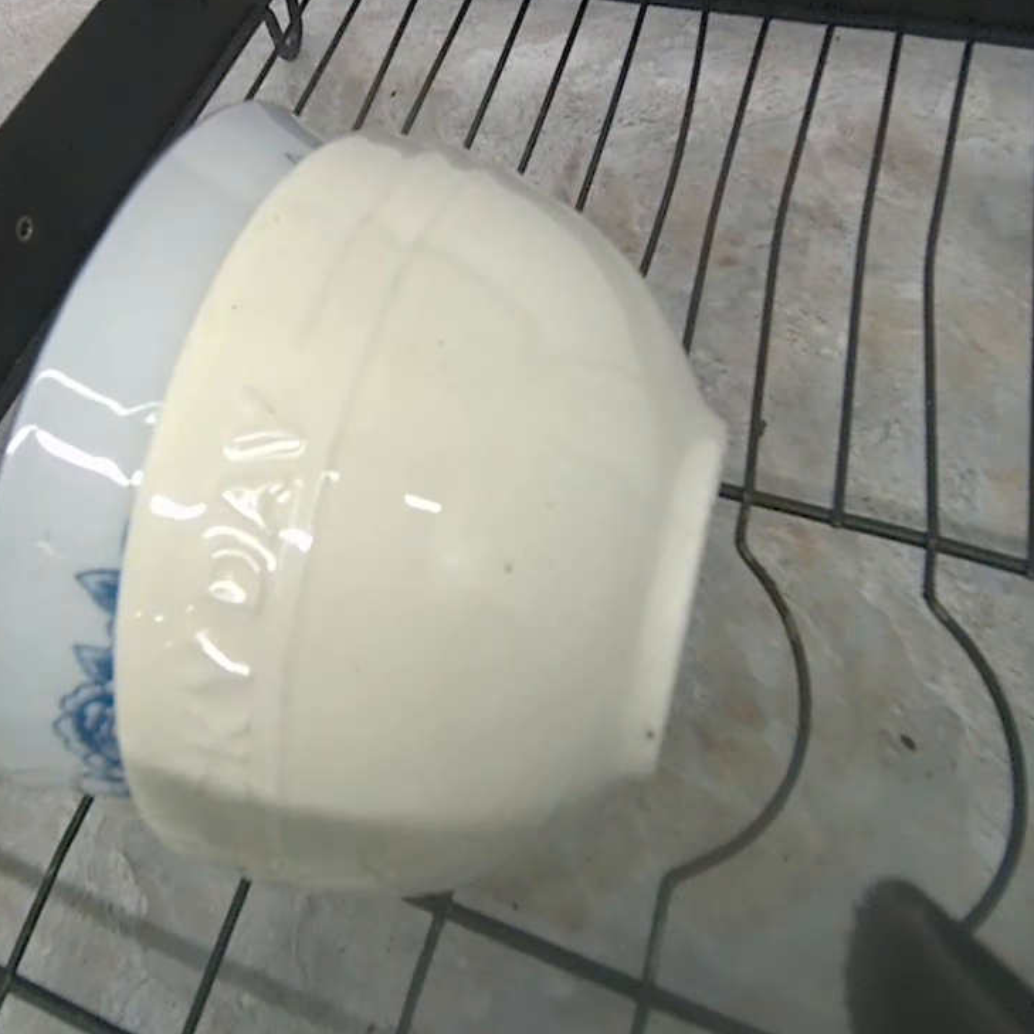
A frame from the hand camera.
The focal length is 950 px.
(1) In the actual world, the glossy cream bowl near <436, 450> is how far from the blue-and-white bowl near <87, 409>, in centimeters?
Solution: about 4.4 centimeters
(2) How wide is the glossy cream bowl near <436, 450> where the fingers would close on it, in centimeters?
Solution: about 6.9 centimeters
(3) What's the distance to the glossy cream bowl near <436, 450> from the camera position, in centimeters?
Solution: about 10.8 centimeters
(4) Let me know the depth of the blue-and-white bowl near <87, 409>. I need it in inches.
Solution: about 4.7 inches
